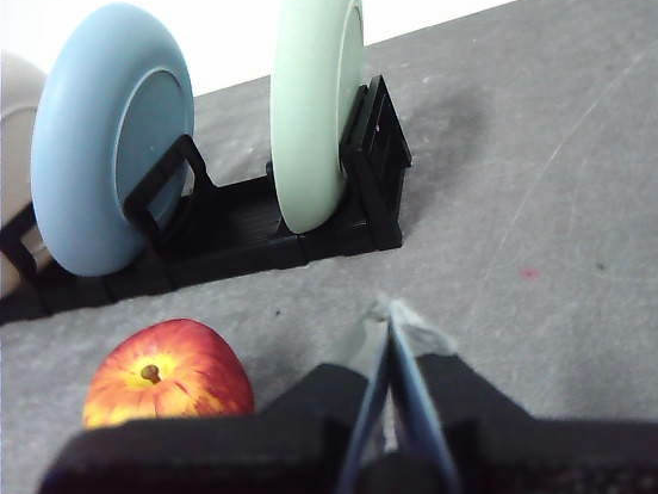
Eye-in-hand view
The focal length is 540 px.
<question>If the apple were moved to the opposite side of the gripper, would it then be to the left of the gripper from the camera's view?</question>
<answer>no</answer>
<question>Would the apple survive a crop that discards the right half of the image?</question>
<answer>yes</answer>
